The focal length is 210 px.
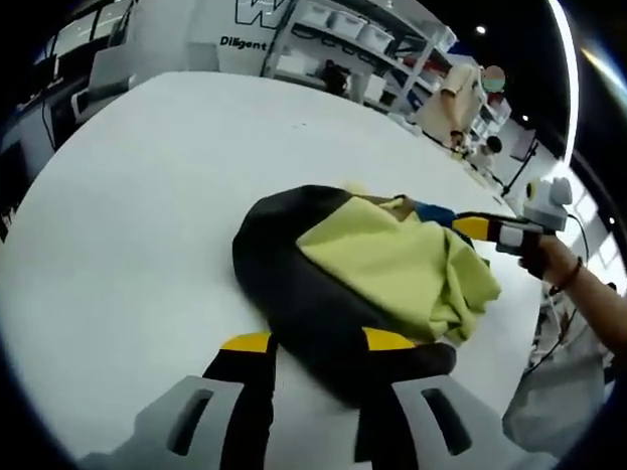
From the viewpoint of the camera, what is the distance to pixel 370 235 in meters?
0.18

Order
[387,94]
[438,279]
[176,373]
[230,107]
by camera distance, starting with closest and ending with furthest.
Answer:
[176,373], [438,279], [230,107], [387,94]

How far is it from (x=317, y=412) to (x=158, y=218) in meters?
0.19

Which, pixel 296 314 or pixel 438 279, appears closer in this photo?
pixel 296 314

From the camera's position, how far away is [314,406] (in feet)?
0.32

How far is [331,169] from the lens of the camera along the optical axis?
0.29m

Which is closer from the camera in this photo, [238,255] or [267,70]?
[238,255]

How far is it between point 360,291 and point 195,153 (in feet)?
0.78

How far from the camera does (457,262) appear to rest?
0.587 ft

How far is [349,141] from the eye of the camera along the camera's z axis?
0.42 meters

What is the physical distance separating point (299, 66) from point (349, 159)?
1.85 meters

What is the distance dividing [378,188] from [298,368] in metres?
0.27

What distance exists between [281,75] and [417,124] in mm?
1363

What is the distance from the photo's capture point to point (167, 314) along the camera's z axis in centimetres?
10.4

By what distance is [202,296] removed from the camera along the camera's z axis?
0.403 ft

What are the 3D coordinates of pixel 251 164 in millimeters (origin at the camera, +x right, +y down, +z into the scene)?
(-75, -84, 237)

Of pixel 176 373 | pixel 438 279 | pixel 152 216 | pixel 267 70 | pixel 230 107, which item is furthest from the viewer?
pixel 267 70

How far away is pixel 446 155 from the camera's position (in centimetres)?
101.0

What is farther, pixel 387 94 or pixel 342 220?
pixel 387 94

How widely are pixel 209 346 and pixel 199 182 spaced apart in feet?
0.51

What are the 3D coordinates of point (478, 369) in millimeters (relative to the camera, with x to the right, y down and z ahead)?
(179, 148, 144)

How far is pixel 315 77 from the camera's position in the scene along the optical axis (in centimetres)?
164.4

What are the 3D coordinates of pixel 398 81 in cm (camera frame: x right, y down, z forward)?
(120.5, -223.9, 231.5)
